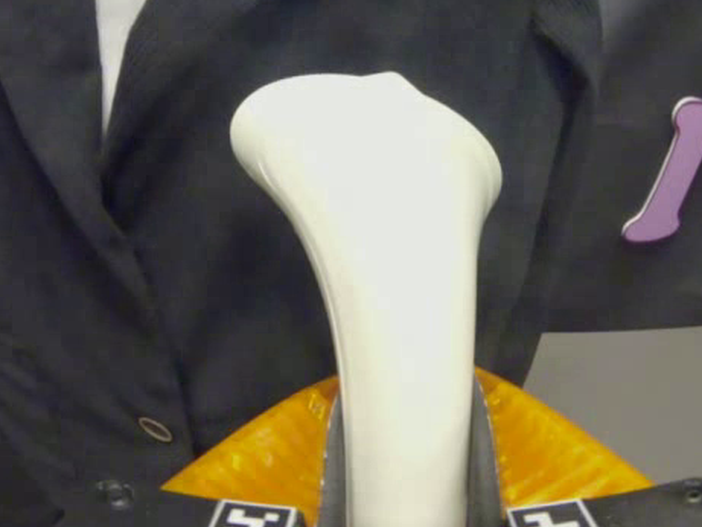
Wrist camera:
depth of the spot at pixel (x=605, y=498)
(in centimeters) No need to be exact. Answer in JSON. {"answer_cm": 7}
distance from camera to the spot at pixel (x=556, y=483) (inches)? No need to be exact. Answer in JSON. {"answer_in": 3}
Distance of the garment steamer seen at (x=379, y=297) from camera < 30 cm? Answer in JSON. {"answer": true}
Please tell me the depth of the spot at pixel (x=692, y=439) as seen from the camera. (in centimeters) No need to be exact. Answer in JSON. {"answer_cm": 29}
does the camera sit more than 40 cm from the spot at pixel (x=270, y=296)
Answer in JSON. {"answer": false}
